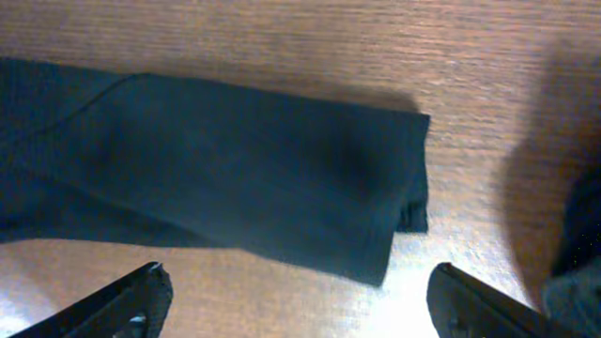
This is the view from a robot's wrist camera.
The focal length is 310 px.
1. Would the gripper still be short of the dark fabric at column 278, row 175 after advancing 1 inch in the direction it points?
Yes.
2. Is the gripper's aim off the dark fabric at column 278, row 175 by no more than 1.1 inches?
Yes.
